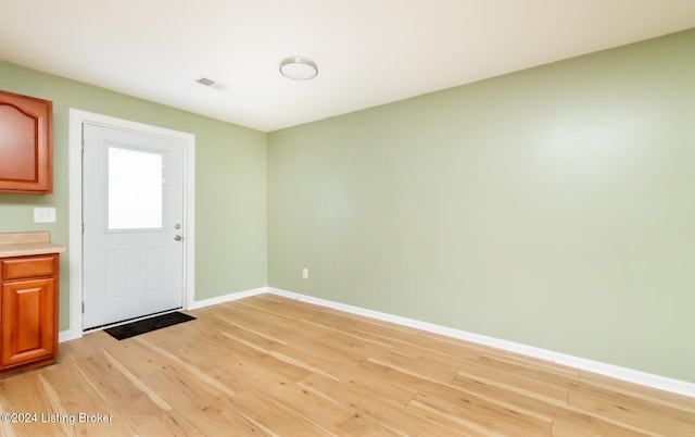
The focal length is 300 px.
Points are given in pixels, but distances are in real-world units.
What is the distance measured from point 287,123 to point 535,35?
3066 millimetres

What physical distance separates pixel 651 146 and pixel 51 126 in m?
4.71

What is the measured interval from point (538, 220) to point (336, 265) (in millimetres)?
2315

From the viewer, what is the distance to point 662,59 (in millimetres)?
2172

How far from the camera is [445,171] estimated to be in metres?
3.09

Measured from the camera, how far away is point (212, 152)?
404 cm

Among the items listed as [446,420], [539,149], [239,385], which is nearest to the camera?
[446,420]

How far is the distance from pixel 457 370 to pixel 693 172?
2156mm

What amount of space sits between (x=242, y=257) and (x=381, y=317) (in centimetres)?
221

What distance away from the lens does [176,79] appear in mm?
2900

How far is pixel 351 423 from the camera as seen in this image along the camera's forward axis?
5.87ft

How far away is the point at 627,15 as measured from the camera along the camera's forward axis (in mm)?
1953

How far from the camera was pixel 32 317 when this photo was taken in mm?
2271

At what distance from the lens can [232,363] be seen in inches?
97.7

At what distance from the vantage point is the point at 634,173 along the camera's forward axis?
2.25 metres

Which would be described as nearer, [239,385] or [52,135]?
[239,385]

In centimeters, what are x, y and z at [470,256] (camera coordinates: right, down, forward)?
(120, 36, 294)

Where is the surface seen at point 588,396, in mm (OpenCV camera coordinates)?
(1652, 1219, 2076)

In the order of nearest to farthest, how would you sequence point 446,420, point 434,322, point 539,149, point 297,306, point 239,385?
point 446,420 → point 239,385 → point 539,149 → point 434,322 → point 297,306

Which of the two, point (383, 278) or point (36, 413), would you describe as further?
point (383, 278)

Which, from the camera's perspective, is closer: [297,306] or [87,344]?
[87,344]

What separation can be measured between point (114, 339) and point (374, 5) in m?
3.59

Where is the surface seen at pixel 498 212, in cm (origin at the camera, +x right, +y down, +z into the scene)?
(140, -6, 279)
